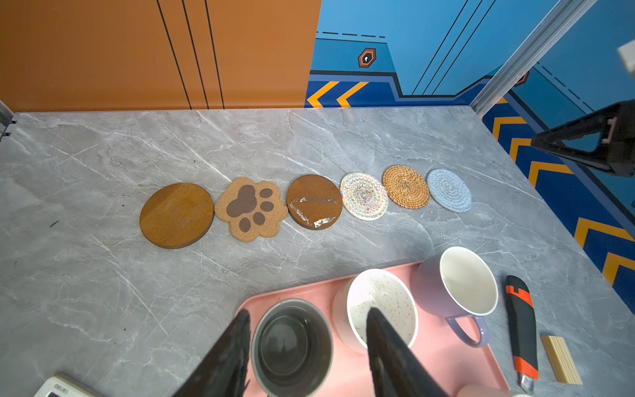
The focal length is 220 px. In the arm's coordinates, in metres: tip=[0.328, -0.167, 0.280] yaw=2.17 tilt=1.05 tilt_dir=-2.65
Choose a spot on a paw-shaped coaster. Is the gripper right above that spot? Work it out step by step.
Paw-shaped coaster: at (250, 207)
Going straight down, the gripper lands at: (272, 342)
Offset right in the image ≈ -0.054 m
Offset up in the image ≈ 0.193 m
Image right, in the arm's axes = (cos(yaw), sin(yaw)) = (cos(2.17), sin(2.17)) = (-0.564, 0.826)
Image up, in the arm's axes = (-sin(yaw), cos(yaw)) = (-0.826, -0.564)
Move = offset right × image right + offset up × image up = -0.054 × (-0.564, 0.826) + 0.193 × (-0.826, -0.564) = (-0.129, -0.153) m
Goal = tip + move = (0.328, -0.167) + (-0.129, -0.153) = (0.199, -0.320) m
Length of the move = √((-0.129)² + (-0.153)²) = 0.200 m
Lined up (within 0.02 m)? 0.200 ≥ 0.02, so no
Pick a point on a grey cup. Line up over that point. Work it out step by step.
Grey cup: at (292, 342)
Going straight down, the gripper lands at: (272, 342)
Offset right in the image ≈ 0.027 m
Offset up in the image ≈ -0.001 m
Image right, in the arm's axes = (cos(yaw), sin(yaw)) = (cos(2.17), sin(2.17)) = (-0.564, 0.826)
Image up, in the arm's axes = (-sin(yaw), cos(yaw)) = (-0.826, -0.564)
Move = offset right × image right + offset up × image up = 0.027 × (-0.564, 0.826) + (-0.001) × (-0.826, -0.564) = (-0.014, 0.023) m
Goal = tip + move = (0.328, -0.167) + (-0.014, 0.023) = (0.314, -0.144) m
Length of the move = √((-0.014)² + 0.023²) = 0.027 m
Lined up to begin with (within 0.02 m)? 0.027 ≥ 0.02, so no
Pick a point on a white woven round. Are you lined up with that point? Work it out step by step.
White woven round: at (364, 196)
Going straight down, the gripper lands at: (272, 342)
Offset right in the image ≈ 0.169 m
Offset up in the image ≈ 0.237 m
Image right, in the arm's axes = (cos(yaw), sin(yaw)) = (cos(2.17), sin(2.17)) = (-0.564, 0.826)
Image up, in the arm's axes = (-sin(yaw), cos(yaw)) = (-0.826, -0.564)
Move = offset right × image right + offset up × image up = 0.169 × (-0.564, 0.826) + 0.237 × (-0.826, -0.564) = (-0.291, 0.006) m
Goal = tip + move = (0.328, -0.167) + (-0.291, 0.006) = (0.037, -0.161) m
Length of the move = √((-0.291)² + 0.006²) = 0.291 m
Lined up (within 0.02 m)? 0.291 ≥ 0.02, so no
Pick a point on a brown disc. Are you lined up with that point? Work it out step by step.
Brown disc: at (177, 212)
Going straight down, the gripper lands at: (272, 342)
Offset right in the image ≈ -0.168 m
Offset up in the image ≈ 0.171 m
Image right, in the arm's axes = (cos(yaw), sin(yaw)) = (cos(2.17), sin(2.17)) = (-0.564, 0.826)
Image up, in the arm's axes = (-sin(yaw), cos(yaw)) = (-0.826, -0.564)
Move = offset right × image right + offset up × image up = -0.168 × (-0.564, 0.826) + 0.171 × (-0.826, -0.564) = (-0.046, -0.235) m
Goal = tip + move = (0.328, -0.167) + (-0.046, -0.235) = (0.282, -0.402) m
Length of the move = √((-0.046)² + (-0.235)²) = 0.239 m
Lined up (within 0.02 m)? 0.239 ≥ 0.02, so no
